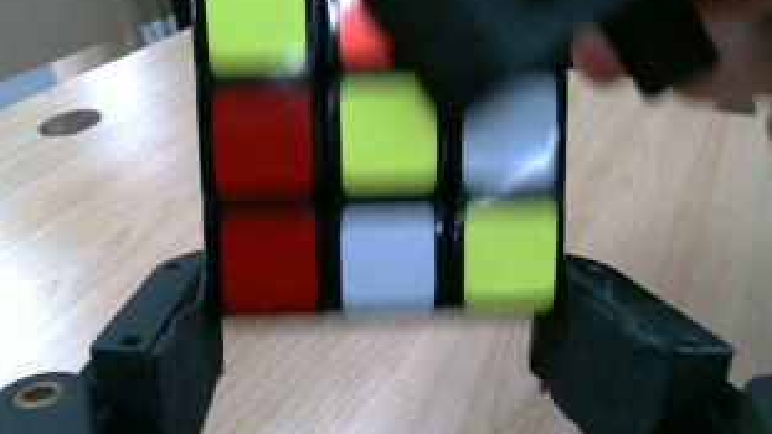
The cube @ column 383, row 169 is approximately 1.7 cm in width.
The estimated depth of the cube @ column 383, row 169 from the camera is 9.3 cm.
